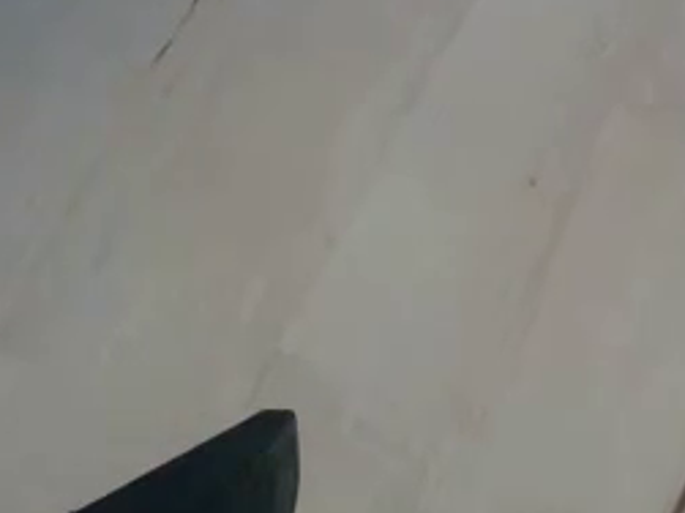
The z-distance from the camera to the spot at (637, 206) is 0.21 meters.
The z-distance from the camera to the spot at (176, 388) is 0.20 meters.
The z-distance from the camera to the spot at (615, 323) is 0.20 meters.
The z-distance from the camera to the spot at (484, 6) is 0.24 meters.
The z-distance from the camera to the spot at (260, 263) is 0.21 meters.
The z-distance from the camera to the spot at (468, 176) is 0.22 meters.
